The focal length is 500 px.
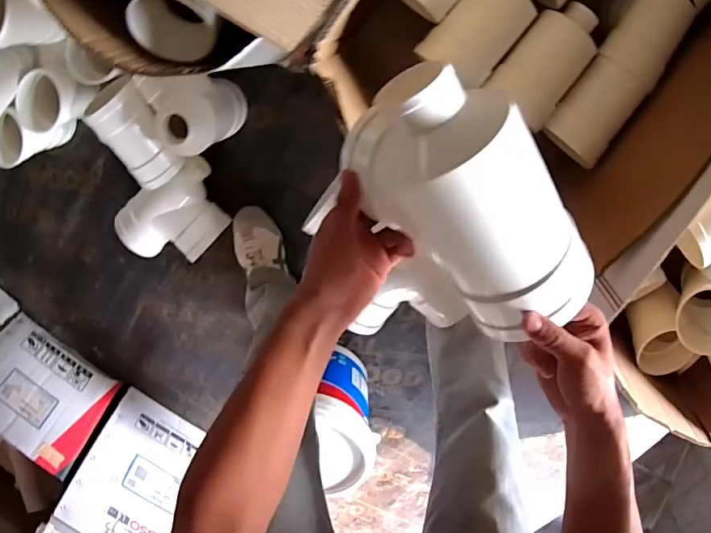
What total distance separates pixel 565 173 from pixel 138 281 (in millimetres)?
925

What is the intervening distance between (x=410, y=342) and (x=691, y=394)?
2.044 ft

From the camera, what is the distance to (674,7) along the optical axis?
0.578m

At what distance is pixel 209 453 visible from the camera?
1.268 ft

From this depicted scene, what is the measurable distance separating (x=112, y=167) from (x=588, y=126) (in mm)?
904

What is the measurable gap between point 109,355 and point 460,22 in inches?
43.70

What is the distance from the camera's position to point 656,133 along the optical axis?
2.068ft

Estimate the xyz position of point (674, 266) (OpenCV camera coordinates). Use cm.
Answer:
(62.7, 1.0, 83.5)

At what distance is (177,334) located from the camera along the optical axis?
1.118m

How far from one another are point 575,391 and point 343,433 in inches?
23.78

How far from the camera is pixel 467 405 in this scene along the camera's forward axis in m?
0.687

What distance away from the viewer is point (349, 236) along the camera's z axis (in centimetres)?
43.5

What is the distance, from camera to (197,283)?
105.7cm

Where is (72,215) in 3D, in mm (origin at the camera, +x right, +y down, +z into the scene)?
(-648, -104, 999)

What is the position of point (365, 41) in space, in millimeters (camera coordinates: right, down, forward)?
(15, -381, 781)

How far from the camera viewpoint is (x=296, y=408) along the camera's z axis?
42.0 centimetres

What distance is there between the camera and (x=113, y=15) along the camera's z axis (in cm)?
51.0
